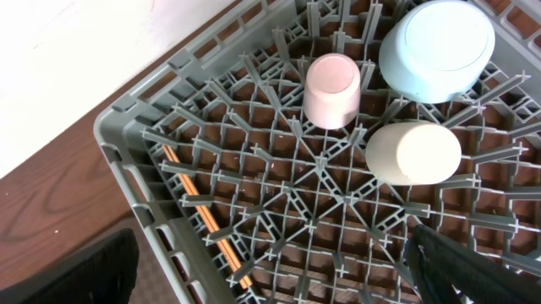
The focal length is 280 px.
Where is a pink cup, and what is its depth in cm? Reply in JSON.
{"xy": [331, 101], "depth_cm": 29.6}
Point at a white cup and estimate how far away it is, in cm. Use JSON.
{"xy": [412, 154], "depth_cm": 25.2}
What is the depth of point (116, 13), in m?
0.366
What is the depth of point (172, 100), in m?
0.414
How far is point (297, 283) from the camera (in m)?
0.363
